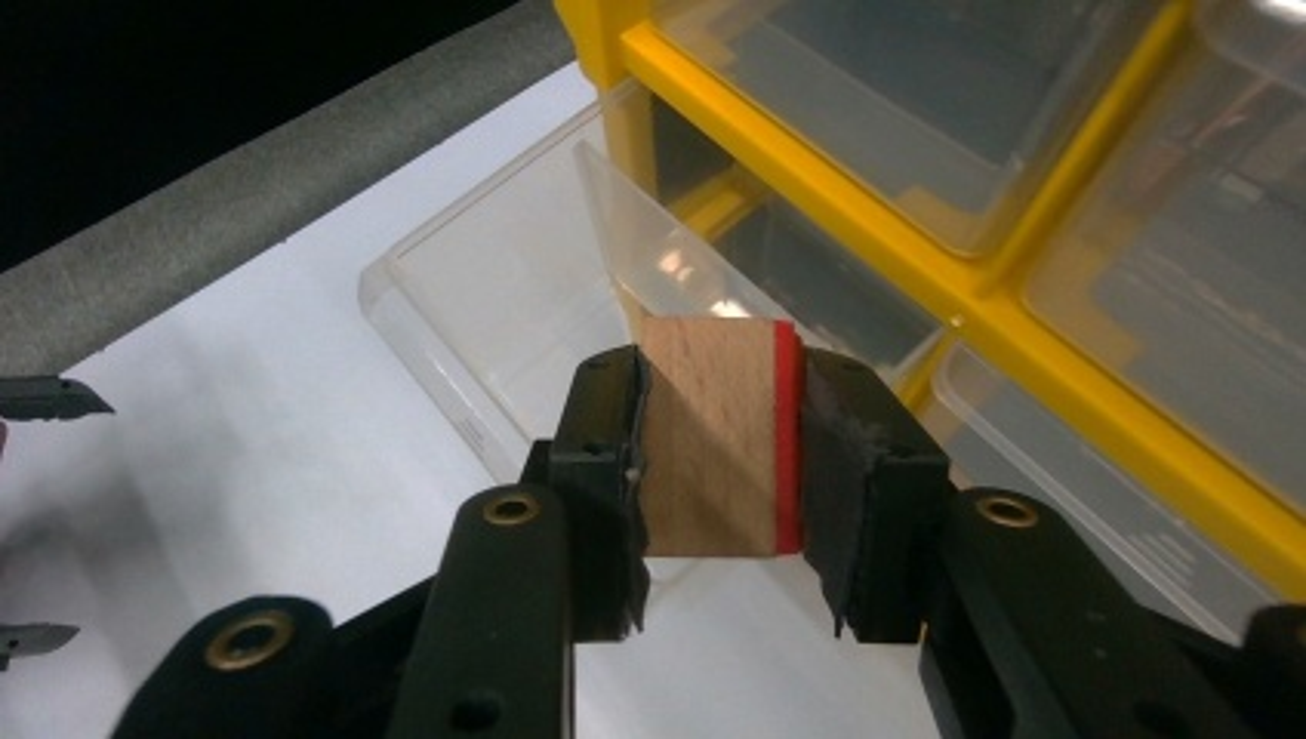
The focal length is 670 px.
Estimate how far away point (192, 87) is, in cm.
107.1
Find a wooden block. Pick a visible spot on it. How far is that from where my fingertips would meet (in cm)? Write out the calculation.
Where the fingertips would meet: pixel (704, 408), depth: about 11.2 cm
Wooden block: pixel (719, 435), depth: about 9.6 cm
Forward = object depth - fingertip depth = 9.6 - 11.2 = -1.6 cm
Right of the fingertips: about 0.1 cm
Down from the fingertips: about 0.3 cm
Straight-line distance = sqrt(forward^2 + right^2 + down^2) = sqrt((-1.6)^2 + 0.1^2 + 0.3^2) = 1.6 cm
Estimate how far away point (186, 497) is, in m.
0.369
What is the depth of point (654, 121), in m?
0.222
